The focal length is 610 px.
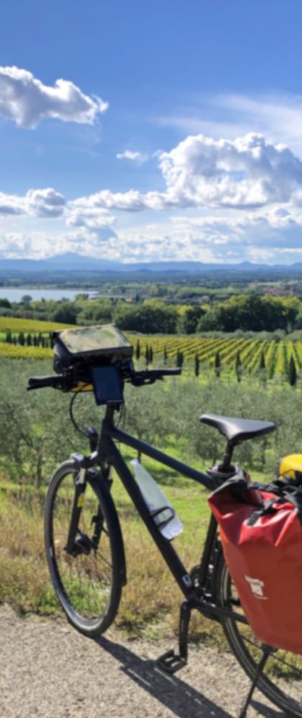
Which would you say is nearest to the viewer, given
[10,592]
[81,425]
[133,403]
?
[10,592]

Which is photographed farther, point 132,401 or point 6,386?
point 132,401

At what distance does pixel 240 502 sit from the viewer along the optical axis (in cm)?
236

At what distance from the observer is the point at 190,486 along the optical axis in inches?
1369

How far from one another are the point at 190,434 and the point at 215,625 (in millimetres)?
36173

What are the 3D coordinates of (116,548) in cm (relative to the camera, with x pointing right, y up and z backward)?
(-18, -95, -307)

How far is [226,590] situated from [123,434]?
922mm

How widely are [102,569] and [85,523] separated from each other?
0.92ft

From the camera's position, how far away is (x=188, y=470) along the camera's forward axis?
2.95 meters

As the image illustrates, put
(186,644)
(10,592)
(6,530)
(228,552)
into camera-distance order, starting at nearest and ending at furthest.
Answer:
(228,552), (186,644), (10,592), (6,530)

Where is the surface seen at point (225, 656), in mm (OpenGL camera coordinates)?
(360, -1441, -2947)

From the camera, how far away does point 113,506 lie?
3.13 meters

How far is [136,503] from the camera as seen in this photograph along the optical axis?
303cm

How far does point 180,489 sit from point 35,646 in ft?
103

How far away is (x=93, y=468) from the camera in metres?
3.31

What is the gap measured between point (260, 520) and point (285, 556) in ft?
0.49

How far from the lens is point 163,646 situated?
3.06 m

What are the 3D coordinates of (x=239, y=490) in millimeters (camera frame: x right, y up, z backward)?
(341, -504, -2340)

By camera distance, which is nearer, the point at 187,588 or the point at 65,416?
the point at 187,588

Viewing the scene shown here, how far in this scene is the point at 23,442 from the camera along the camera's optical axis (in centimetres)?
2794

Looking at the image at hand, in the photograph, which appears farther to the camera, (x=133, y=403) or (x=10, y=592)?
(x=133, y=403)

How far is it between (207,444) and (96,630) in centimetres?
3600

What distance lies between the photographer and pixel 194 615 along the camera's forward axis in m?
3.22
